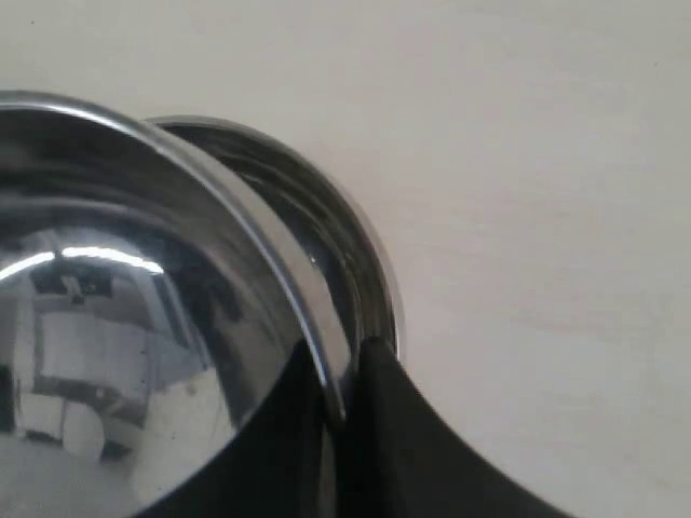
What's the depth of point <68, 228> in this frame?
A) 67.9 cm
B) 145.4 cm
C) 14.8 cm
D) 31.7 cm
C)
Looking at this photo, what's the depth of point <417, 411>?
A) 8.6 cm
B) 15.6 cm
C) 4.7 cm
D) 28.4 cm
A)
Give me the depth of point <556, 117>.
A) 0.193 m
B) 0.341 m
A)
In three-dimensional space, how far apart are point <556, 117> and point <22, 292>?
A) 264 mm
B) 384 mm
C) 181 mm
C)
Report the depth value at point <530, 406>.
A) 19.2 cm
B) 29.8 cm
A)
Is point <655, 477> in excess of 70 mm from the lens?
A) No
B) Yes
B)
